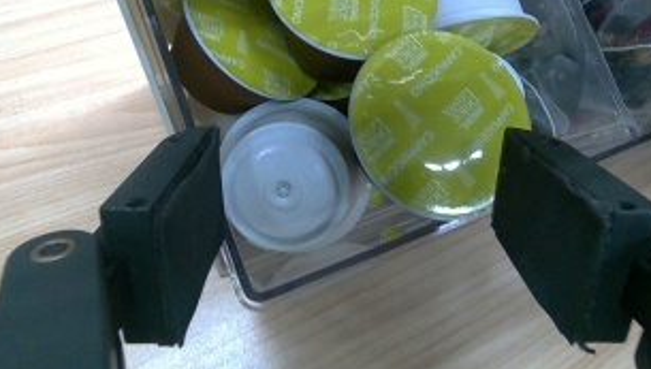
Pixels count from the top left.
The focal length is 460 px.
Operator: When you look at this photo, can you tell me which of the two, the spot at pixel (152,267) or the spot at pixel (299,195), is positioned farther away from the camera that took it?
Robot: spot at pixel (299,195)
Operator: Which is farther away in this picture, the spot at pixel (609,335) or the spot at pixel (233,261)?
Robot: spot at pixel (233,261)
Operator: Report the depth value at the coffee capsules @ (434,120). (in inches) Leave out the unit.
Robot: 4.8
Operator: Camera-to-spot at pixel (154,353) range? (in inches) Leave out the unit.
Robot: 7.0
